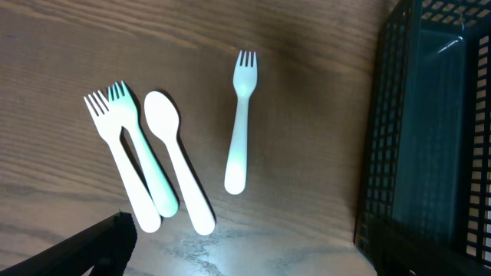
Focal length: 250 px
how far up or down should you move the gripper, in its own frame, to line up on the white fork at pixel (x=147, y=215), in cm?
down by 11.3

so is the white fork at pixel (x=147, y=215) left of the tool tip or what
Yes

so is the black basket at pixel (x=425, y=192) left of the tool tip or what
No

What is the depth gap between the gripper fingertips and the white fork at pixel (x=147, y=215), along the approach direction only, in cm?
12.4

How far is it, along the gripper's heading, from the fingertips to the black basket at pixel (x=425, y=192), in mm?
144

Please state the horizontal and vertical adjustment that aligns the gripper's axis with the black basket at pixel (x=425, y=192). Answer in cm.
right by 19.3, down by 9.7

